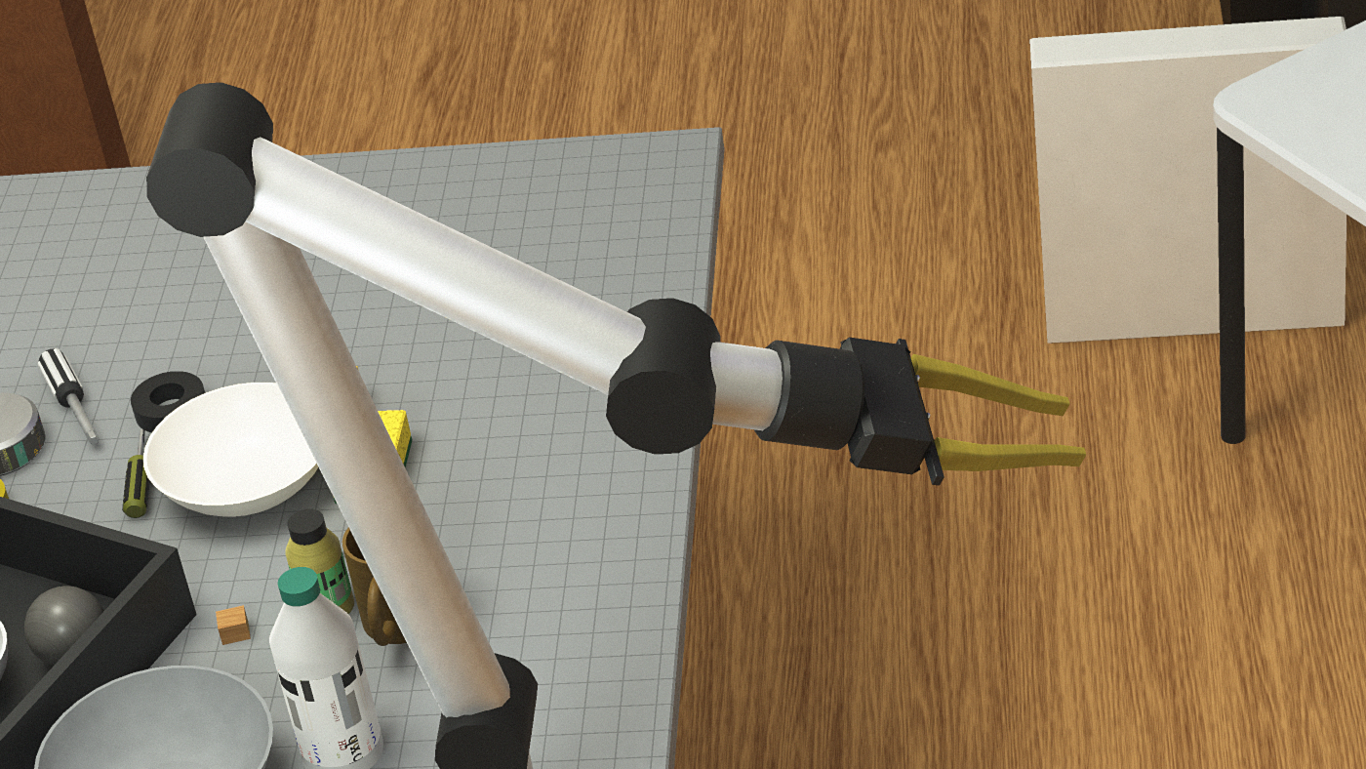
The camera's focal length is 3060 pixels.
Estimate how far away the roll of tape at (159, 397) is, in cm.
293.1
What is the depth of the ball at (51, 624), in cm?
240.2
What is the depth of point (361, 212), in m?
1.913
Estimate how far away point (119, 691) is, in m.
2.428
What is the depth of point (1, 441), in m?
2.721
